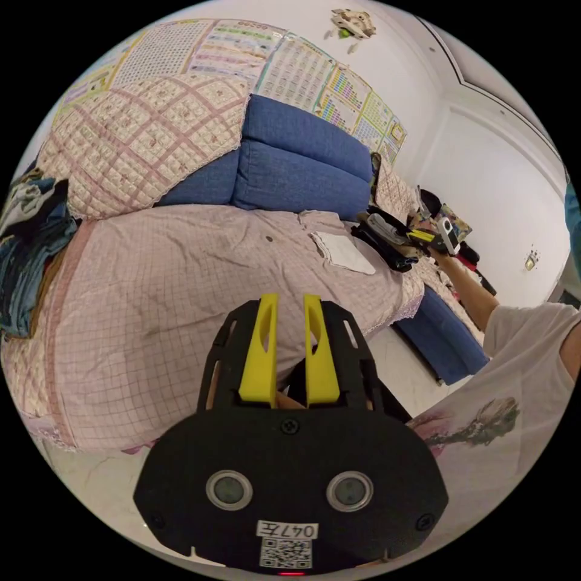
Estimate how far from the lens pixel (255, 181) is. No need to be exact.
Estimated at 923 mm.
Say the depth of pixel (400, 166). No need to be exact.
About 2195 mm from the camera.
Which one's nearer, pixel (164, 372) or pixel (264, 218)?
The nearer one is pixel (164, 372).
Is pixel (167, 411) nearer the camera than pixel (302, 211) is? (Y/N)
Y
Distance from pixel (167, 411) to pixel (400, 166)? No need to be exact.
Looks like 3968 mm.
